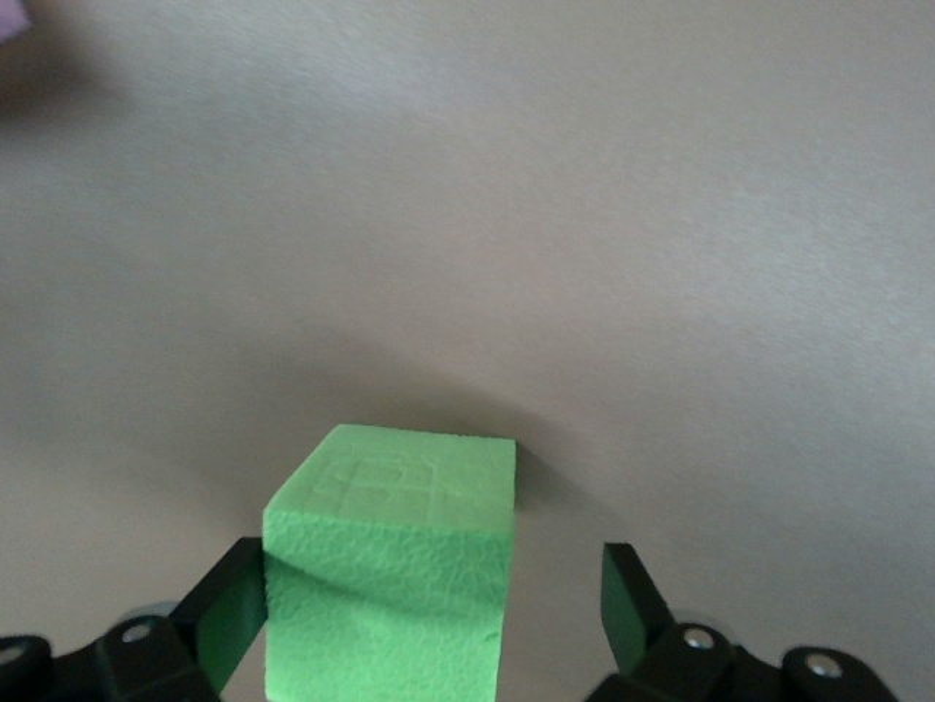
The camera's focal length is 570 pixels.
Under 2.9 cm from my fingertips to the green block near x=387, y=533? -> No
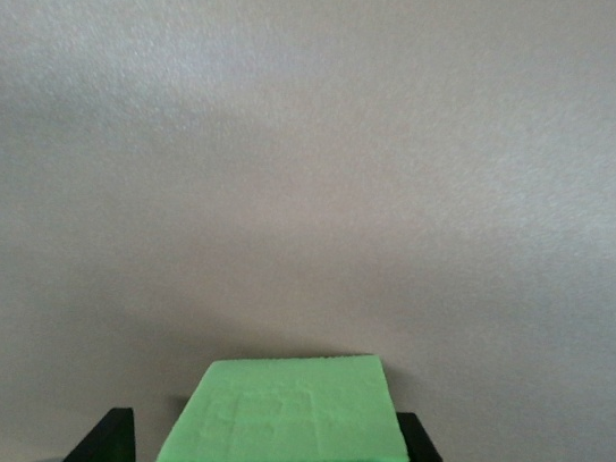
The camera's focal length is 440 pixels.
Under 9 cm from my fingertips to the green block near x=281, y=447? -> Yes
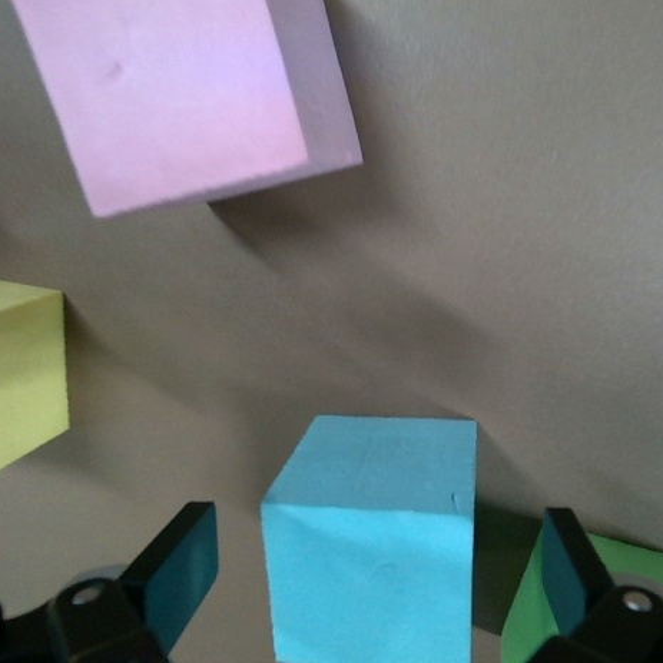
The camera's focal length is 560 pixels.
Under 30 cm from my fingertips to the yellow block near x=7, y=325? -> Yes
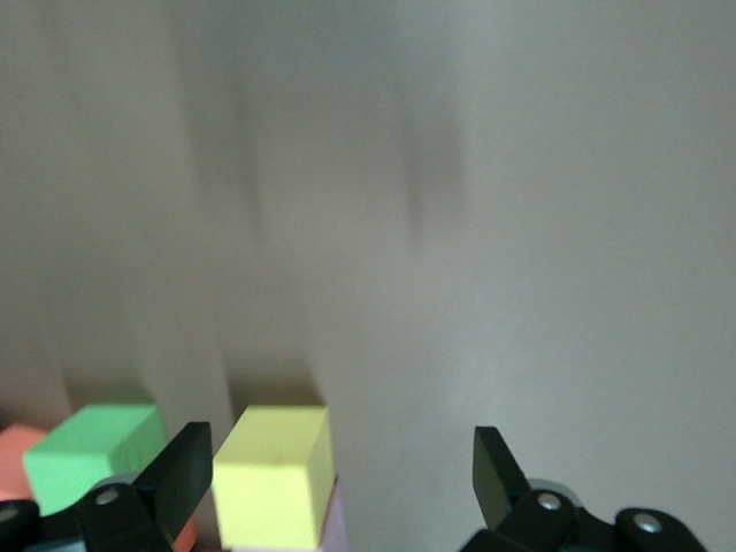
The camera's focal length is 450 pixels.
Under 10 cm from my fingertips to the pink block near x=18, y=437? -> No
